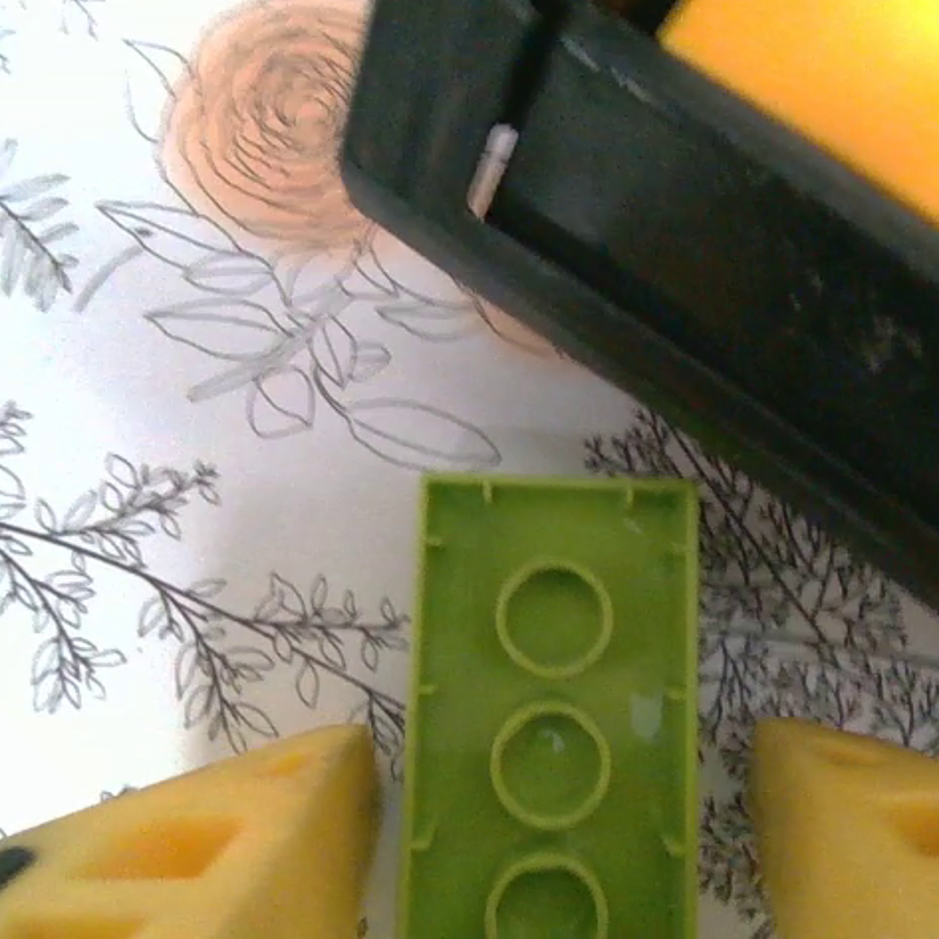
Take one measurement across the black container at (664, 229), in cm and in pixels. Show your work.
True size: about 2.2 cm
Edge pixels: (730, 458), (907, 211)
Size in the image = sqrt((907 - 730)^2 + (458 - 211)^2) = 304 px
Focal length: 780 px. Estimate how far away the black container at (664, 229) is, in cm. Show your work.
Depth = focal length * true size / size in the image = 780 * 2.2 / 304 = 5.6 cm
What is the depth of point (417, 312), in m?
0.104
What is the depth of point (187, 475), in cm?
10.0
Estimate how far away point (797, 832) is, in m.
0.077
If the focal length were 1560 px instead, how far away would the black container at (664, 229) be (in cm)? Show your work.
Depth = focal length * true size / size in the image = 1560 * 2.2 / 304 = 11.3 cm
